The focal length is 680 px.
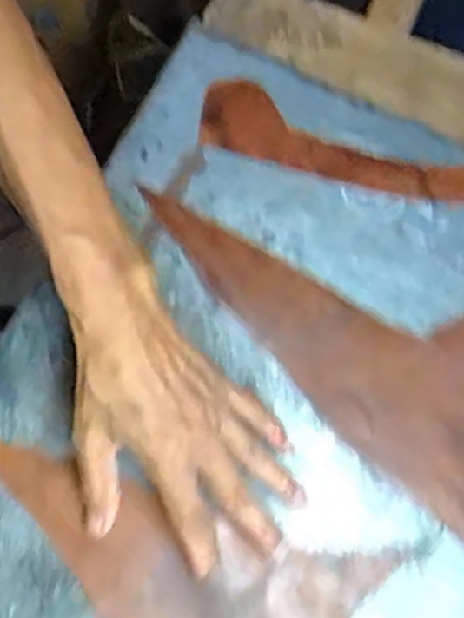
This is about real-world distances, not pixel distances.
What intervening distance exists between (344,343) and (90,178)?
0.665 ft

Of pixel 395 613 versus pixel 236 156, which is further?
pixel 236 156

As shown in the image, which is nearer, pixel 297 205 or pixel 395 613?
pixel 395 613

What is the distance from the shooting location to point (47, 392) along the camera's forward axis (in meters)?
0.432

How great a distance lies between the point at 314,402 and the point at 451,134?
240mm

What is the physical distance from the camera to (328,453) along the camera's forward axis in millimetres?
444

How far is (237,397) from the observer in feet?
1.362

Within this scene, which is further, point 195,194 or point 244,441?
point 195,194

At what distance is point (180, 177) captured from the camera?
1.607ft

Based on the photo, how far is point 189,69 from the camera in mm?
510

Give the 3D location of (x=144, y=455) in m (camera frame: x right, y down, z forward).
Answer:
(-0.048, 0.079, 0.374)

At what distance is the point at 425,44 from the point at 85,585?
0.468 meters

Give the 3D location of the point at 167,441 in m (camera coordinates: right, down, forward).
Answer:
(-0.036, 0.071, 0.374)

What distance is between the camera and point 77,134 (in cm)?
37.0

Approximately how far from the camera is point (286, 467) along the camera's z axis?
0.427 m

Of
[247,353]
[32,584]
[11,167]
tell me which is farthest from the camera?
[247,353]

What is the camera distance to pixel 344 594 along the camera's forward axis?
412 millimetres

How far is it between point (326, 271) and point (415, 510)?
0.164 meters

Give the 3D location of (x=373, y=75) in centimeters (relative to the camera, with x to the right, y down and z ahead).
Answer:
(11.3, -18.8, 53.5)

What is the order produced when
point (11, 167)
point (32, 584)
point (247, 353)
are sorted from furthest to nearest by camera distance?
point (247, 353)
point (32, 584)
point (11, 167)

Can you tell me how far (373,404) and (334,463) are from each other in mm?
46

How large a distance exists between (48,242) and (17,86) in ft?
0.280

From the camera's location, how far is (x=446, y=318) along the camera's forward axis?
1.549 ft
